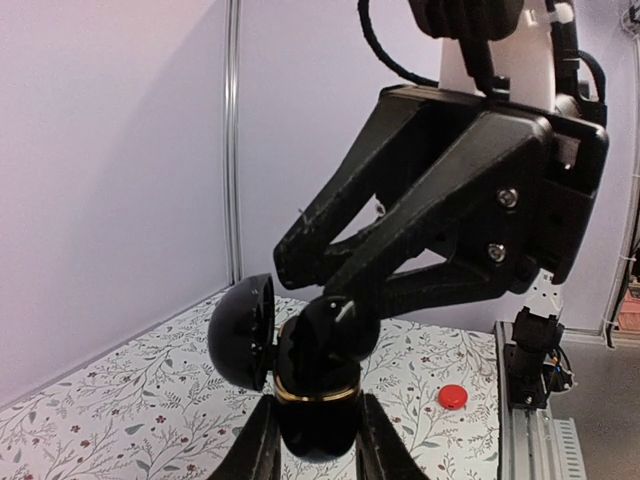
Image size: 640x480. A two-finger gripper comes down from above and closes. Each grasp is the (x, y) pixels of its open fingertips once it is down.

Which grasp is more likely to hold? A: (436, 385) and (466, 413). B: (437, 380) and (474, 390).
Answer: A

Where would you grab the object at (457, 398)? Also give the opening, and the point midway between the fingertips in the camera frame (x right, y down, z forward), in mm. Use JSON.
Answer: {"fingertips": [[432, 394], [472, 403]], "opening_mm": 69, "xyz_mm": [218, 263, 479]}

